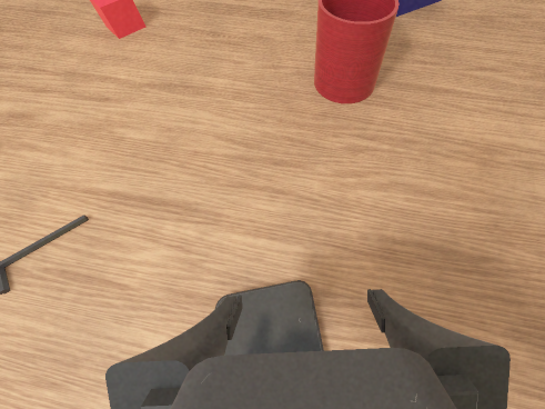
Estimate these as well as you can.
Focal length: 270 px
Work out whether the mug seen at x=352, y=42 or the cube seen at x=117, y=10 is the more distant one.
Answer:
The cube.
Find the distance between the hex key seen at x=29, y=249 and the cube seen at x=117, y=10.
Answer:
Approx. 28.8 cm.
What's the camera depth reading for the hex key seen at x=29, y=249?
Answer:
Approx. 23.5 cm.
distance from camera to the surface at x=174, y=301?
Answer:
Approx. 21.0 cm.
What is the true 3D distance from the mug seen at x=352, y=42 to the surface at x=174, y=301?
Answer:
Approx. 25.0 cm.
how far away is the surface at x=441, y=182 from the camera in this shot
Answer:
Approx. 22.8 cm.
